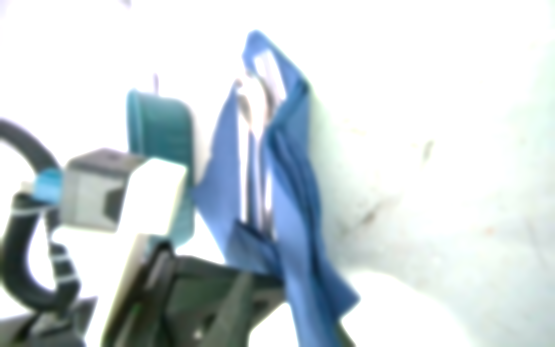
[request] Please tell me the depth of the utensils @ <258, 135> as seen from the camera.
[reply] It's about 6 inches away.
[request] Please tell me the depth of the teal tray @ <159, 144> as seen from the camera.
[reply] I'd estimate 10 inches.
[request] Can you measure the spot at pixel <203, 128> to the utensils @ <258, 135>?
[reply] It's about 5 inches.
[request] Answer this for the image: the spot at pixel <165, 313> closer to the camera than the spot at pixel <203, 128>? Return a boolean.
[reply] True
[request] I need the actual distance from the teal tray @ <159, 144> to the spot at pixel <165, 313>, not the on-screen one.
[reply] About 8 inches.
